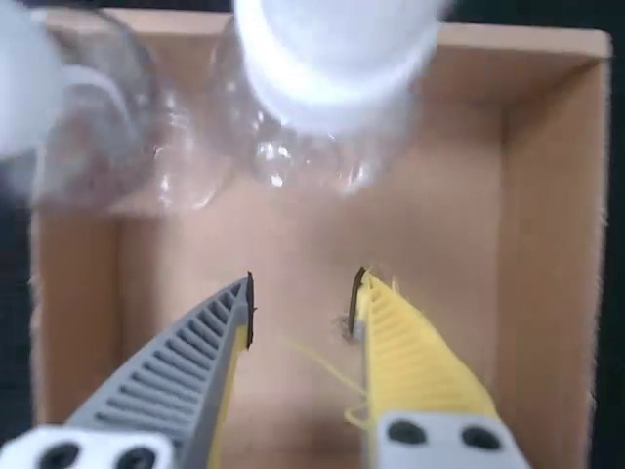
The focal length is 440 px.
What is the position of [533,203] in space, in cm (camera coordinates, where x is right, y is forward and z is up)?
(8.1, 15.6, 0.9)

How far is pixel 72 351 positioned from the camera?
133 mm

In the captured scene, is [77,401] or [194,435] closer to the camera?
[194,435]

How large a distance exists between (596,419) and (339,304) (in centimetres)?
11.2

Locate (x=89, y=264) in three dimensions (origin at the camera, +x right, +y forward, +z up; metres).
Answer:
(-0.068, 0.144, -0.011)

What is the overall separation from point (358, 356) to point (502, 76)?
4.37 inches

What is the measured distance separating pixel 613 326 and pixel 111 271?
0.19 meters

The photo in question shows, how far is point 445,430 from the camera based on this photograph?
7.6cm

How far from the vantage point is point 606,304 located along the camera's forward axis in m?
0.17

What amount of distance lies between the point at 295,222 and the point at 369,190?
3.2 cm

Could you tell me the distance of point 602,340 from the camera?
0.575ft

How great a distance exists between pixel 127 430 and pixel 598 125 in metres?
0.14

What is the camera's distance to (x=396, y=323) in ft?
0.36

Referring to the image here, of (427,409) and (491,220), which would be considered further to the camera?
(491,220)

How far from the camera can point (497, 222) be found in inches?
6.85

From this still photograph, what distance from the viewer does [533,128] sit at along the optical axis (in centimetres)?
15.6

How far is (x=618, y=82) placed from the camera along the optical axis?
173mm

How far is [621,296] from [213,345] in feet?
0.53

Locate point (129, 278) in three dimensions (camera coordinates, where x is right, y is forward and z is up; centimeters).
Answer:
(-6.5, 16.8, -1.9)

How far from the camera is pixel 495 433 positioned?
0.08 m
